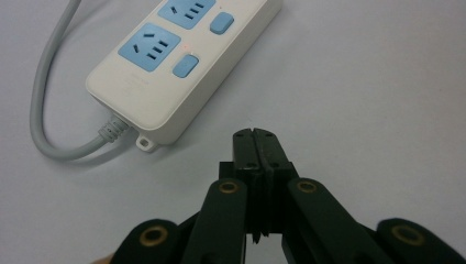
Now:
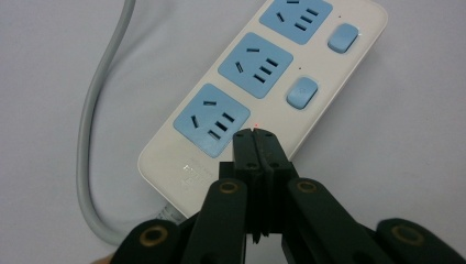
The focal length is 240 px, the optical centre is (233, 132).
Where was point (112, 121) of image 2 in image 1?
[69, 70]
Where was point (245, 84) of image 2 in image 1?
[178, 20]
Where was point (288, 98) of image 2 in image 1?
[210, 27]
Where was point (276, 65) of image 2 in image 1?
[202, 7]
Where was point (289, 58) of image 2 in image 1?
[213, 2]
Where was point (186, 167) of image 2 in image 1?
[127, 80]
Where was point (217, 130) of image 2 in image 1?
[153, 53]
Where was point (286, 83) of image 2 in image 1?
[209, 17]
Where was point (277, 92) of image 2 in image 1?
[202, 24]
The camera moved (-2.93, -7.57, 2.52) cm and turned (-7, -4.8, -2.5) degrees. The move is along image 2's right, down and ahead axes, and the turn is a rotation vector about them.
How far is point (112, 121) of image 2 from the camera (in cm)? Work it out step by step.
In image 1: (69, 70)
Lens distortion: small
Without the rotation = (69, 70) rotated by (7, 4.8, 2.5) degrees = (94, 35)
Shift in y = 35 - 121 = -86 px
Pixels from centre = 35 - 132 = -97 px
Depth = (focal length * move down - pixels from centre * move ahead) / shift = (240 * (-7.57) - (-97) * 2.52) / (-86) = (-1816.8 - (-244.44)) / (-86) = -1572.36 / (-86) = 18.3 cm
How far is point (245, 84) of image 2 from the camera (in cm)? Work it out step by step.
In image 1: (178, 20)
Lens distortion: small
Without the rotation = (178, 20) rotated by (7, 4.8, 2.5) degrees = (202, -18)
Shift in y = -18 - 84 = -102 px
Pixels from centre = -18 - 132 = -150 px
Depth = (focal length * move down - pixels from centre * move ahead) / shift = (240 * (-7.57) - (-150) * 2.52) / (-102) = (-1816.8 - (-378)) / (-102) = -1438.8 / (-102) = 14.1 cm
